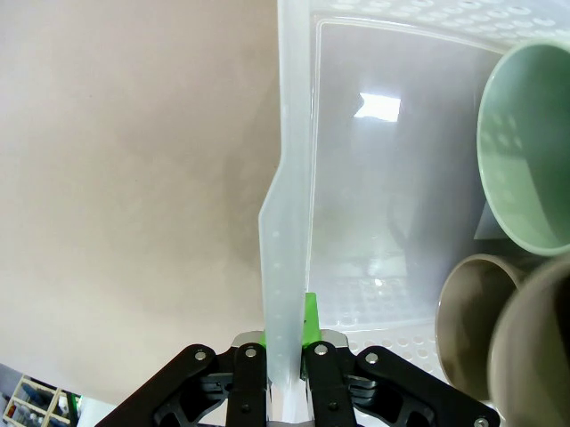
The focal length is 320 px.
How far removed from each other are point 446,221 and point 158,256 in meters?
0.17

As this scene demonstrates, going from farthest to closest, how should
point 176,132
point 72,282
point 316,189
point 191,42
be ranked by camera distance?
1. point 72,282
2. point 316,189
3. point 176,132
4. point 191,42

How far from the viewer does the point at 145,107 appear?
5.45 inches

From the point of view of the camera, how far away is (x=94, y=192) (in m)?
0.16

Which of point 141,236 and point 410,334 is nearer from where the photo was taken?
point 141,236

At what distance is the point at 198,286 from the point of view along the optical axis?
0.644 ft

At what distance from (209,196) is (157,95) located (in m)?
0.06

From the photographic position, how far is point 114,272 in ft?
0.63

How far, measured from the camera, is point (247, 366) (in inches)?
3.63

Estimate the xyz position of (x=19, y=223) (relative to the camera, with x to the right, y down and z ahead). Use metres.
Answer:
(-0.189, 0.004, 0.174)

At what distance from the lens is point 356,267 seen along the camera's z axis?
7.58 inches

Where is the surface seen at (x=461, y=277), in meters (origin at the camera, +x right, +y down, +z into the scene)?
(0.114, 0.039, 0.184)

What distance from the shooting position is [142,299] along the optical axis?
20.5cm

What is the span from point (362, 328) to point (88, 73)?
9.02 inches

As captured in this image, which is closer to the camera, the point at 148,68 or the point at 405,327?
the point at 148,68

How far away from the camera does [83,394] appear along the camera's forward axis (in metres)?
0.31

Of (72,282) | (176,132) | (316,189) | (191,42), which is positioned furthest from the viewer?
(72,282)

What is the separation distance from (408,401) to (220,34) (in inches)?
6.04

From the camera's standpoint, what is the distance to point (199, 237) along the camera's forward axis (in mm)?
177

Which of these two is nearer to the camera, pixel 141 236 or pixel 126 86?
pixel 126 86

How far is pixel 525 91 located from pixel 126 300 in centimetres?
27.8

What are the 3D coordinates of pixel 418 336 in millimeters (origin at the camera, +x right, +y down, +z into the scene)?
(97, 86, 210)

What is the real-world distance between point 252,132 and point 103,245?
0.12m
